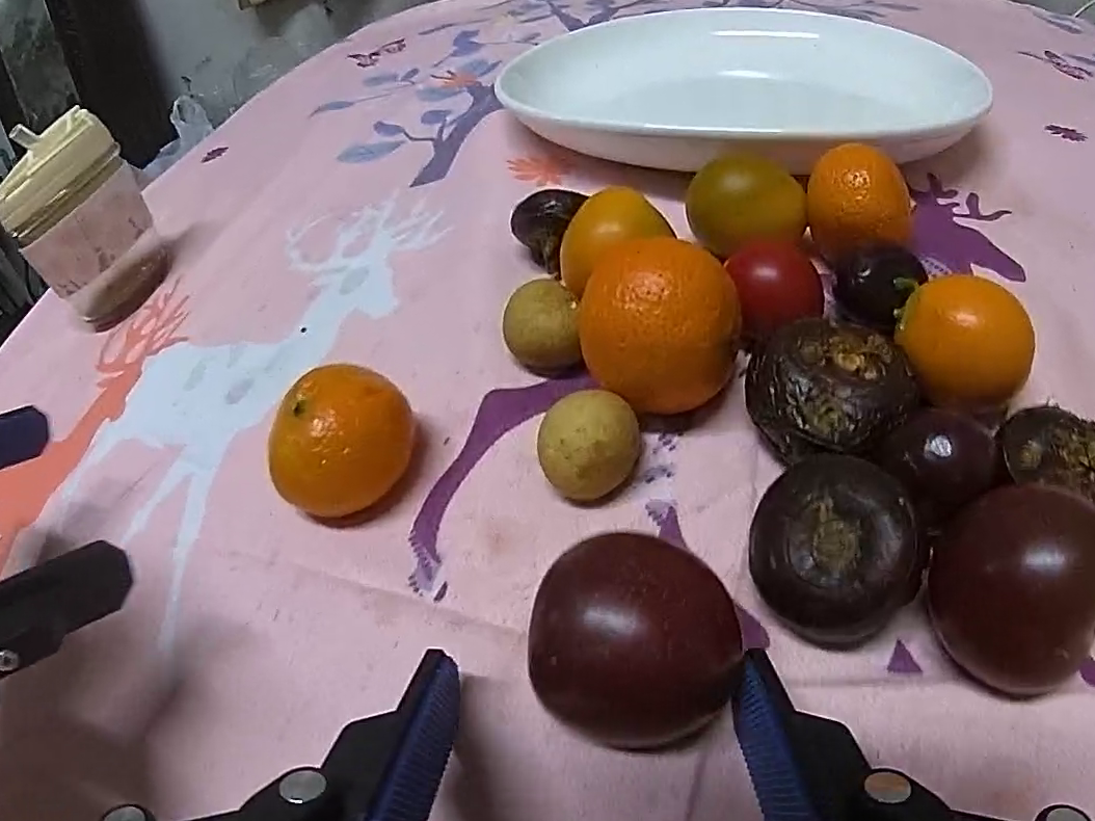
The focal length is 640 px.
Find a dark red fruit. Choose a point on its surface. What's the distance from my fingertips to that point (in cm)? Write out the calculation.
Where the fingertips would meet: at (603, 679), depth ≈ 12.9 cm
Dark red fruit: at (635, 639), depth ≈ 10.1 cm
Ahead = object depth - fingertip depth = 10.1 - 12.9 = -2.8 cm
Right of the fingertips ≈ 0.5 cm
Down from the fingertips ≈ -1.4 cm
Distance = √(ahead² + right² + down²) = √((-2.8)² + 0.5² + (-1.4)²) = 3.2 cm
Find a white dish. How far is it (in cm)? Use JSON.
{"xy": [746, 91], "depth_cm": 29.2}
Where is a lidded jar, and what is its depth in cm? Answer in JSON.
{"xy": [81, 221], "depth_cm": 23.2}
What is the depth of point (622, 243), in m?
0.157
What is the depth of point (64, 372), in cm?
26.6
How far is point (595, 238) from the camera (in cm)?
17.6
